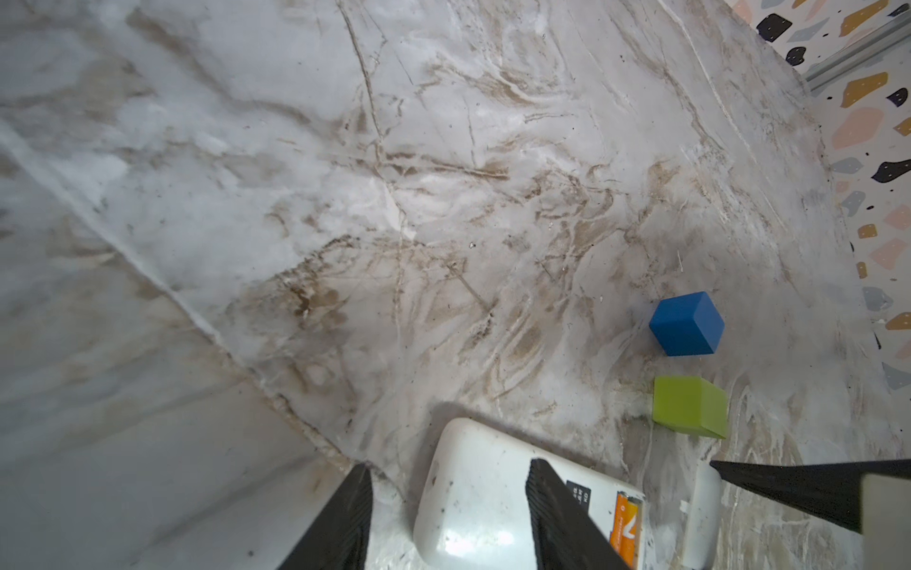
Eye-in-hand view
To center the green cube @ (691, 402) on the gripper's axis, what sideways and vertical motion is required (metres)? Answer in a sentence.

To line the gripper up with the green cube @ (691, 402) in its own frame, it should move 0.156 metres to the right and 0.058 metres down.

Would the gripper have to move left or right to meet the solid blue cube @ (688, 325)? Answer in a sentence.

To reach the solid blue cube @ (688, 325), the hand has to go right.

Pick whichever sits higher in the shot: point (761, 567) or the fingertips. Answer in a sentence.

The fingertips are higher in the shot.

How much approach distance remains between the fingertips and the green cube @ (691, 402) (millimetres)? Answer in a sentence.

Along the tool axis, the green cube @ (691, 402) sits beyond the tool tip by 91 millimetres.

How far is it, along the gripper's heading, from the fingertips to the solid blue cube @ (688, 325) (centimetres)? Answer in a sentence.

Looking down the gripper's axis, the fingertips are behind the solid blue cube @ (688, 325) by 12.3 centimetres.

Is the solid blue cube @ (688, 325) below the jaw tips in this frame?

No.

